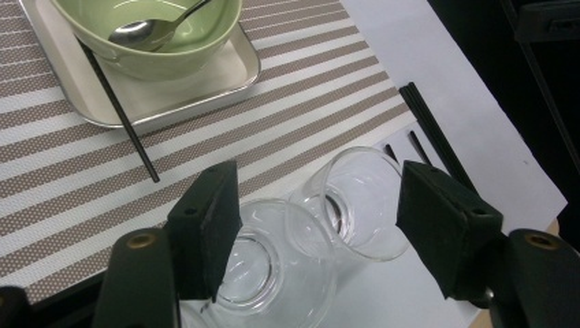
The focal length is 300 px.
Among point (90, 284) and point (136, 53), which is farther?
point (136, 53)

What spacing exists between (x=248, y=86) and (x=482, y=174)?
30.9cm

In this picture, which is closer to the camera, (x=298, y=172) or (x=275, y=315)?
(x=275, y=315)

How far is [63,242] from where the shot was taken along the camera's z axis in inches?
7.42

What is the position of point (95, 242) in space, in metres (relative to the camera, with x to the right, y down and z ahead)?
(-0.129, 0.052, 0.195)

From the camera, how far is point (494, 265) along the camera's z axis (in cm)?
6.9

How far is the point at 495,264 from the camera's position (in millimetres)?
69

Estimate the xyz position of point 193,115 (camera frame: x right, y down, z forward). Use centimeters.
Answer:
(-7.9, -4.0, 24.6)

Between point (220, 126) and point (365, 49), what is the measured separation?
213 millimetres

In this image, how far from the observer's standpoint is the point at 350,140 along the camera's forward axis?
0.30 m

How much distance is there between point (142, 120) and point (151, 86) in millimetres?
41

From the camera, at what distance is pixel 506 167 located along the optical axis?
0.39 meters

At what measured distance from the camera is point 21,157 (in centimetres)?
19.4

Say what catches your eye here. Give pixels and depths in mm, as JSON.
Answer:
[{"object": "green bowl", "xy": [163, 63], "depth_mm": 190}, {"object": "small tray", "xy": [205, 82], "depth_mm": 259}, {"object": "spoon", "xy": [147, 28], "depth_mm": 221}]

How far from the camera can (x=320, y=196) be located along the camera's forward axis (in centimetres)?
17.7

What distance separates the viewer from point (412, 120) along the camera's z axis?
350mm

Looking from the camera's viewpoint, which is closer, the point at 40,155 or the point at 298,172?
the point at 40,155

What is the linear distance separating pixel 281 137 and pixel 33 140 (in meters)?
0.18
